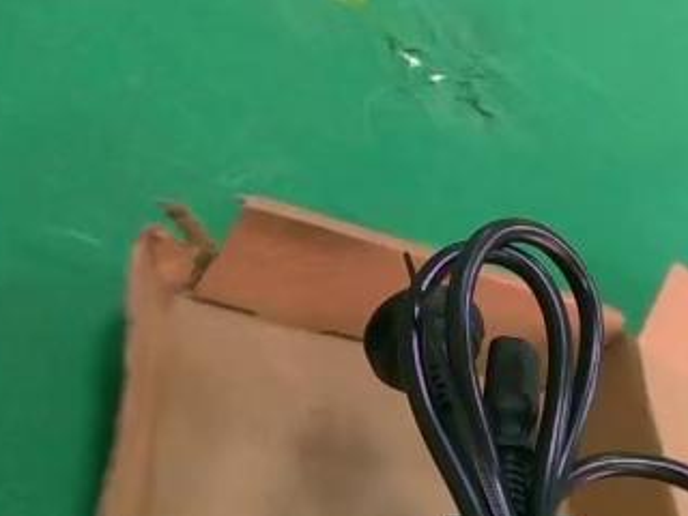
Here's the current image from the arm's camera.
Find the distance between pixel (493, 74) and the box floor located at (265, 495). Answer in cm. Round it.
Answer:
Roughly 30 centimeters
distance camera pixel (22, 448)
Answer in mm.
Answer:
Roughly 266 millimeters
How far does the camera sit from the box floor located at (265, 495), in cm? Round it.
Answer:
Roughly 29 centimeters
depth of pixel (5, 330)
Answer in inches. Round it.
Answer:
Roughly 11 inches
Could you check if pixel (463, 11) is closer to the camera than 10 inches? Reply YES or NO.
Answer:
NO
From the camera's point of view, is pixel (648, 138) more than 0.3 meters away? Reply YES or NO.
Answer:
YES
